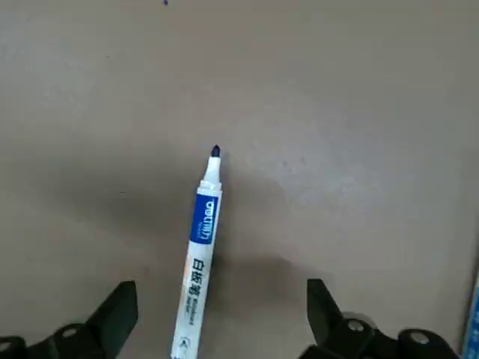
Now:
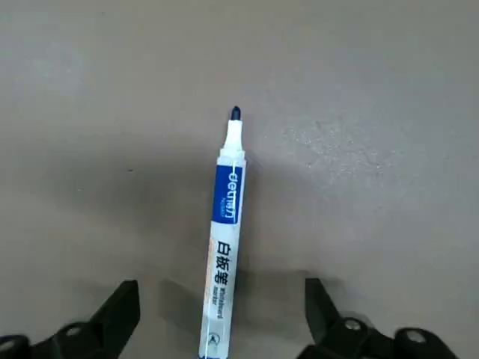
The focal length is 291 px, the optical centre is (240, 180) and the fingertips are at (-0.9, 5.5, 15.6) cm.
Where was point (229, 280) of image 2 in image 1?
[201, 292]
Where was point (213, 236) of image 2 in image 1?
[190, 254]
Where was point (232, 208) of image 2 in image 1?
[207, 231]
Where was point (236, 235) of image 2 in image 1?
[209, 253]
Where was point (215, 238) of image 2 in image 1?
[192, 256]
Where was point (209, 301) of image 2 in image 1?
[182, 308]
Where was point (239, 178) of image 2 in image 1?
[215, 206]
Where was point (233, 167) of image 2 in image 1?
[210, 197]
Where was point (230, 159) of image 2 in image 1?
[209, 190]
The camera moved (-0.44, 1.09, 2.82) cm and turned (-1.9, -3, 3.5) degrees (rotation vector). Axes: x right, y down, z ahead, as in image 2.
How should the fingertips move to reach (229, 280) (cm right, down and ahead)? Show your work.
Match in image 1: (201, 292)
Lens distortion: small
Corrected for the turn = (201, 292) rotated by (1.9, 3, -3.5) degrees = (223, 282)
Disparity in x = 223 - 229 = -6 px, too small to triangulate
Depth by eye ~ 14.5 cm
Right of the camera = (x - centre x) * depth / focal length = (229 - 240) * 14.5 / 291 = -0.5 cm
Down from the camera = (y - centre y) * depth / focal length = (280 - 180) * 14.5 / 291 = 5.0 cm
From the fingertips = (right, down, depth) - fingertips = (-0.5, 5.0, 14.5) - (-0.9, 5.5, 15.6) = (0.4, -0.5, -1.1) cm
Between the fingers? yes
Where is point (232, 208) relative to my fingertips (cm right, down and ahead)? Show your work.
Match in image 1: (207, 231)
Lens distortion: small
Corrected for the turn = (207, 231) rotated by (1.9, 3, -3.5) degrees = (225, 222)
Disparity in y = 222 - 208 = 14 px
Pixels from centre = 222 - 180 = 42 px
Depth = (focal length * move down - pixels from centre * move ahead) / disparity = (291 * 1.09 - 42 * 2.82) / 14 = (317.19 - 118.44) / 14 = 198.75 / 14 = 14.2 cm
Right of the camera = (x - centre x) * depth / focal length = (232 - 240) * 14.2 / 291 = -0.4 cm
Down from the camera = (y - centre y) * depth / focal length = (208 - 180) * 14.2 / 291 = 1.4 cm
From the fingertips = (right, down, depth) - fingertips = (-0.4, 1.4, 14.2) - (-0.9, 5.5, 15.6) = (0.5, -4.1, -1.4) cm
Between the fingers? no
